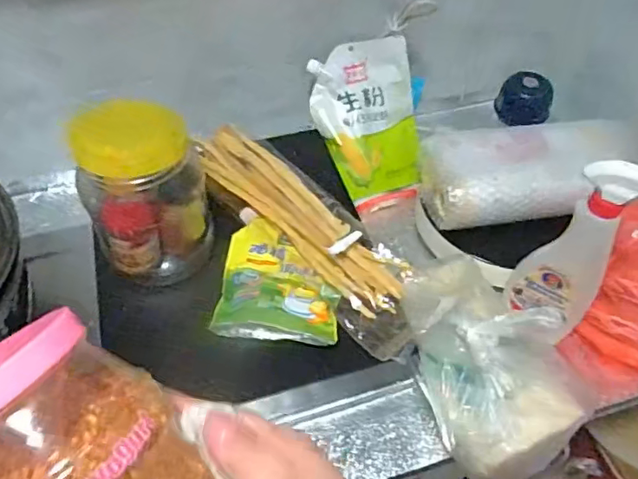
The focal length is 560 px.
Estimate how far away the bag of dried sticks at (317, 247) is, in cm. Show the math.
Edges: (208, 138), (410, 340)
Physical span ~ 36.0 cm
Span in pixels = sqrt((410 - 208)**2 + (340 - 138)**2) = 286 px
Distance from the camera = focal length * physical span / span in pixels = 560 * 36.0 / 286 = 70.5 cm
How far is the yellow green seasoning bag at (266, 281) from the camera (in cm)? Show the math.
Edges: (208, 326), (337, 326)
Physical span ~ 15.4 cm
Span in pixels = 337 - 208 = 129 px
Distance from the camera = focal length * physical span / span in pixels = 560 * 15.4 / 129 = 66.9 cm
